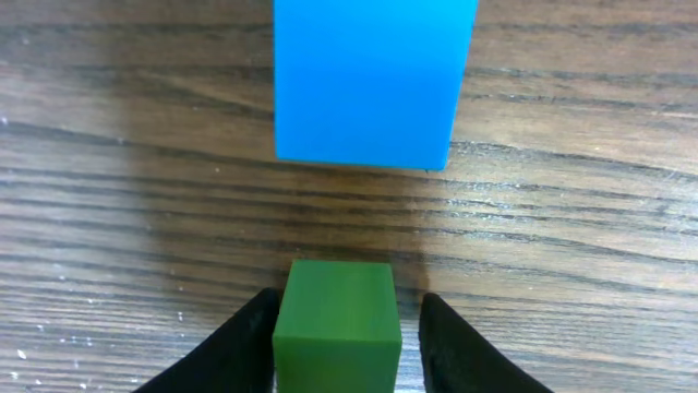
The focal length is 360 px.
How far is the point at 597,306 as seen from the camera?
0.099 meters

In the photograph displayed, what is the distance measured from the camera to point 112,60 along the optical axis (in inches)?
2.92

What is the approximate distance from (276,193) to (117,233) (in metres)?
0.043

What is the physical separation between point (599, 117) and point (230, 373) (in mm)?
95

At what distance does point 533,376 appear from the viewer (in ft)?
0.365

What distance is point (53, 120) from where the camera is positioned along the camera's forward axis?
79 millimetres

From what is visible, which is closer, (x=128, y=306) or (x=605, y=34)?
(x=605, y=34)

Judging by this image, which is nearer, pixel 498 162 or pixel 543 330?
pixel 498 162

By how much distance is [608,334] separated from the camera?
0.341 ft

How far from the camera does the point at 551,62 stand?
0.239 ft

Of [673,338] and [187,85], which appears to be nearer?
[187,85]

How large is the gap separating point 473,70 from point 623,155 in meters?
0.041

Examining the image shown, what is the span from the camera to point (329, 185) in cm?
8.5

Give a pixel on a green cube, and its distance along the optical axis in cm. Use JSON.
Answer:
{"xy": [335, 328], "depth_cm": 7.4}

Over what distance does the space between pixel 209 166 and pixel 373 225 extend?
0.136 ft

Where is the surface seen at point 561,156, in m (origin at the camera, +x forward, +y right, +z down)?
(0.081, 0.049, -0.010)

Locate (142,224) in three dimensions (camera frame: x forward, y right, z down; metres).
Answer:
(0.089, -0.052, 0.006)

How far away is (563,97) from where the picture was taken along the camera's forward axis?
7.6 cm
